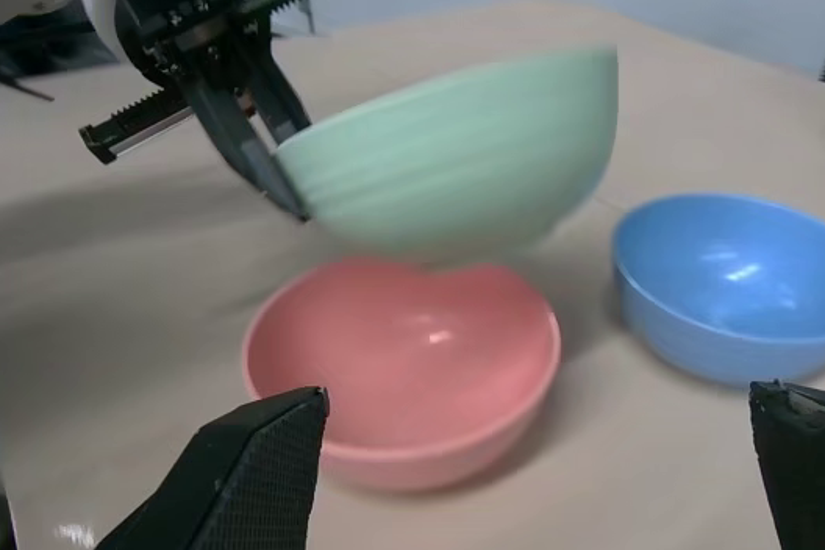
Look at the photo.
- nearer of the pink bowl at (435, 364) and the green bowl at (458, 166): green bowl
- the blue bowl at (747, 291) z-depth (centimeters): 35.2
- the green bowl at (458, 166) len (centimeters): 11.1
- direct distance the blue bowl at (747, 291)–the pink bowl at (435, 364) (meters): 0.185
